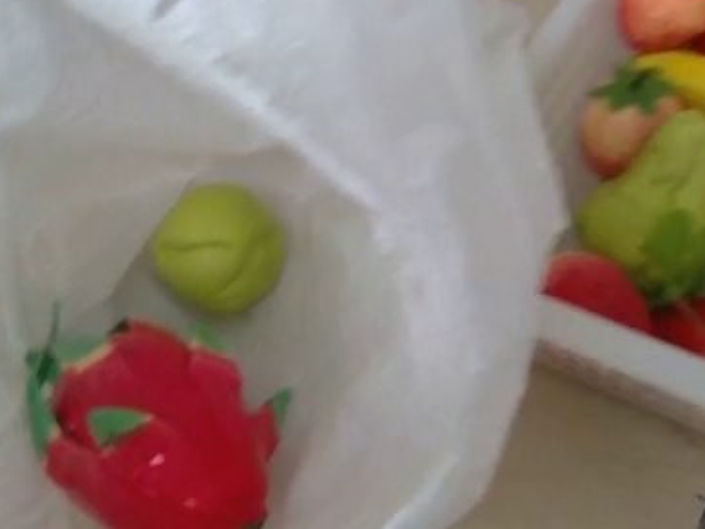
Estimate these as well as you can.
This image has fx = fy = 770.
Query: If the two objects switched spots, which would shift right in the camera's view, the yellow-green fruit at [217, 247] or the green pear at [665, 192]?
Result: The yellow-green fruit
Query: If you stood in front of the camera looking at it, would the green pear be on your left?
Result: Yes
